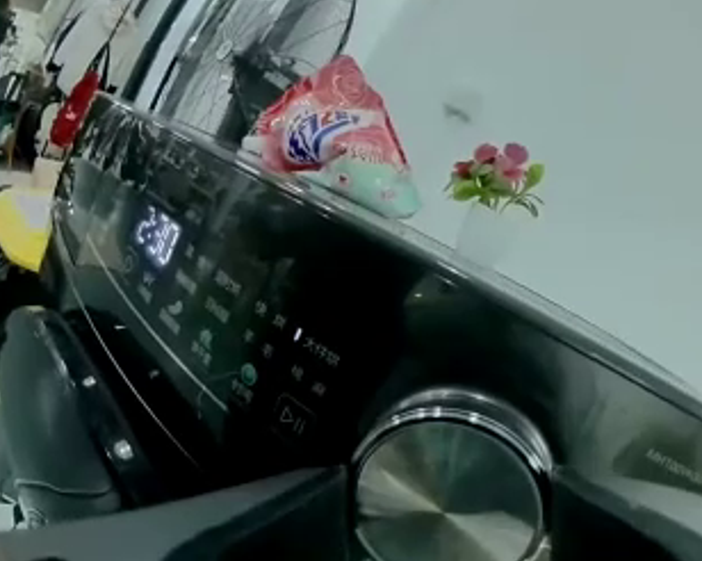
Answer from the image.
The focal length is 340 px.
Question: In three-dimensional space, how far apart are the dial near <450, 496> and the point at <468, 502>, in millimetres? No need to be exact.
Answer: 6 millimetres

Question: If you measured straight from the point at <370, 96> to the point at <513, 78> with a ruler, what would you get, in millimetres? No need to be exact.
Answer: 591 millimetres

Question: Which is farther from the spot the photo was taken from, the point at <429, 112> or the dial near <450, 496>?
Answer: the point at <429, 112>

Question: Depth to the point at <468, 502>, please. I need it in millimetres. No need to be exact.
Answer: 81 millimetres

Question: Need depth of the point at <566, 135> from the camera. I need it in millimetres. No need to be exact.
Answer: 724 millimetres

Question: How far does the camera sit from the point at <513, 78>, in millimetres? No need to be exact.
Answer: 798 millimetres

